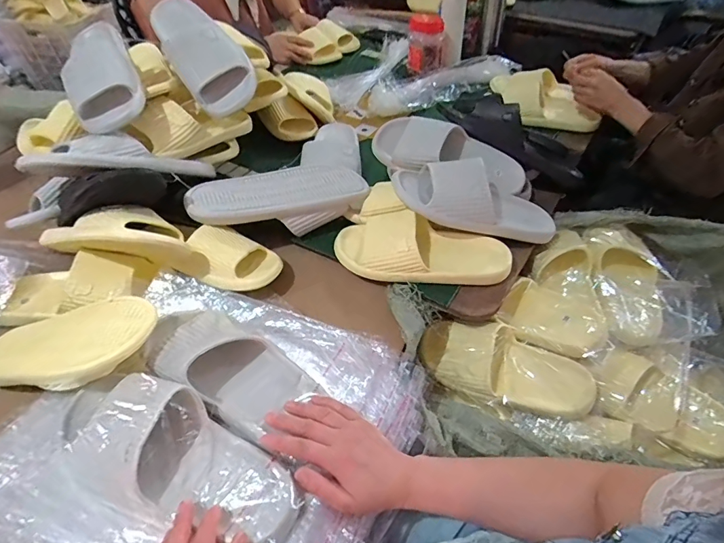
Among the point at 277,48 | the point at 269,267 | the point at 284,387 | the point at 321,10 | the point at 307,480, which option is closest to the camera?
the point at 307,480

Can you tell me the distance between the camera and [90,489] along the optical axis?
0.456 metres

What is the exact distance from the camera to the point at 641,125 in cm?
82.5

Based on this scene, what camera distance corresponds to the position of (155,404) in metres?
0.458

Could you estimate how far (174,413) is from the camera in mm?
454

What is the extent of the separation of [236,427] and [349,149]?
548 millimetres

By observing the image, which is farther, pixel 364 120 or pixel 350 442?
pixel 364 120

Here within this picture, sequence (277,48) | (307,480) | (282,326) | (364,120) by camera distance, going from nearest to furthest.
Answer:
1. (307,480)
2. (282,326)
3. (364,120)
4. (277,48)

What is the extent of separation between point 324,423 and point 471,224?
360mm

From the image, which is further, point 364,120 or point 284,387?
point 364,120

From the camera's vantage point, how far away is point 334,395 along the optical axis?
535 millimetres

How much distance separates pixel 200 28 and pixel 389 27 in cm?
87.0

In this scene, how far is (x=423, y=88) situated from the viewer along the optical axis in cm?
110.6

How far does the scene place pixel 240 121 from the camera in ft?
2.678

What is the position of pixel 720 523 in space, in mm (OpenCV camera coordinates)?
(202, 142, 227)

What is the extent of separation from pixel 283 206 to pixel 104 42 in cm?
36.9

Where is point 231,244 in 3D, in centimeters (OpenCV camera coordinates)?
(-19.1, -3.9, 65.3)

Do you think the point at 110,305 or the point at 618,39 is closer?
the point at 110,305

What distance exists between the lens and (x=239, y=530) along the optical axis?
1.373 ft

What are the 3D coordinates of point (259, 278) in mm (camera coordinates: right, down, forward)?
(-147, 11, 637)

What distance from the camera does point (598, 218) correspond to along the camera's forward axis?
73.0 cm

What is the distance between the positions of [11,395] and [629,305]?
84.3 cm

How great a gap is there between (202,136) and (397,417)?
550mm
